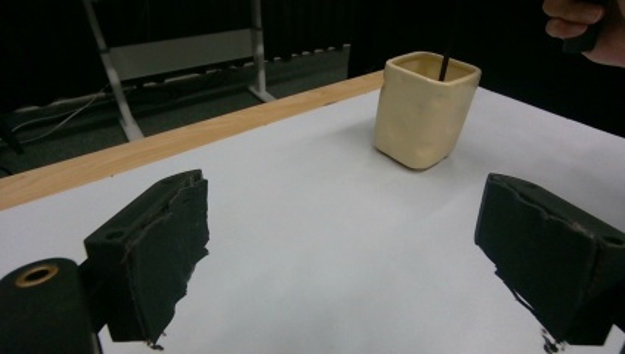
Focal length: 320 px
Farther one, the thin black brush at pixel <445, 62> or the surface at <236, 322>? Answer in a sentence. Between the surface at <236, 322> and the thin black brush at pixel <445, 62>, the one that lies farther from the camera is the thin black brush at pixel <445, 62>.
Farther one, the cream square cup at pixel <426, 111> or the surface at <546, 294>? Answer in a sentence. Between the surface at <546, 294> and the cream square cup at pixel <426, 111>, the one that lies farther from the camera is the cream square cup at pixel <426, 111>.
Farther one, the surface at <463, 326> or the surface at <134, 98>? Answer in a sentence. Between the surface at <134, 98> and the surface at <463, 326>, the one that lies farther from the camera is the surface at <134, 98>.
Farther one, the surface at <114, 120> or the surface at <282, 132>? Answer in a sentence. Between the surface at <282, 132> and the surface at <114, 120>, the one that lies farther from the camera is the surface at <114, 120>.
